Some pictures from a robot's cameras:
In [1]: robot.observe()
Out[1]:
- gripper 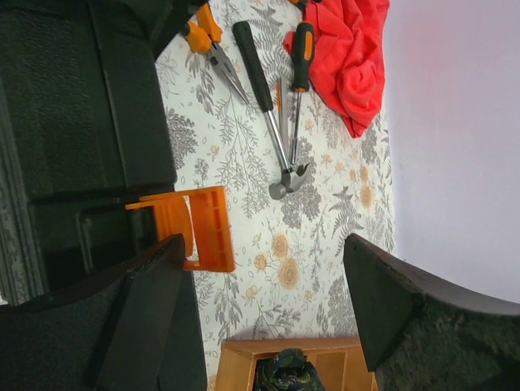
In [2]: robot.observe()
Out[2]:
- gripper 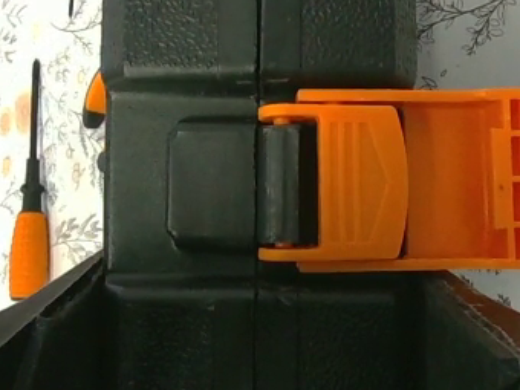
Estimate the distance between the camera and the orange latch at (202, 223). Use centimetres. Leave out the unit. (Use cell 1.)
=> 14
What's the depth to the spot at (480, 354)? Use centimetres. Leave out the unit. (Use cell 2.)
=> 9
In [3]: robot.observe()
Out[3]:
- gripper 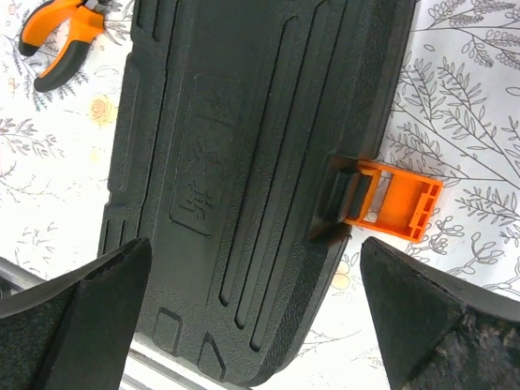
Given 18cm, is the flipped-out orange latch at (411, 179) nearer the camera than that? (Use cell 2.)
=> yes
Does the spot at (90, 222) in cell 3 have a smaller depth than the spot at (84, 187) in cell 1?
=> no
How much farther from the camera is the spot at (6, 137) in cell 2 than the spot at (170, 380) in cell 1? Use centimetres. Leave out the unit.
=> 35
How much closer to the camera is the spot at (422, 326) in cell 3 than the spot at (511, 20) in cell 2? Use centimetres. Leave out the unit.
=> 11
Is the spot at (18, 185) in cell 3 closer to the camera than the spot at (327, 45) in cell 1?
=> yes
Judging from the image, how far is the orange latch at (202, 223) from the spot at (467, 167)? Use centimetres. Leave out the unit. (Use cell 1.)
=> 59
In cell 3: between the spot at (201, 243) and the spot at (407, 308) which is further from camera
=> spot at (201, 243)
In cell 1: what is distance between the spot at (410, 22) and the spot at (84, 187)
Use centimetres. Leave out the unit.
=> 70
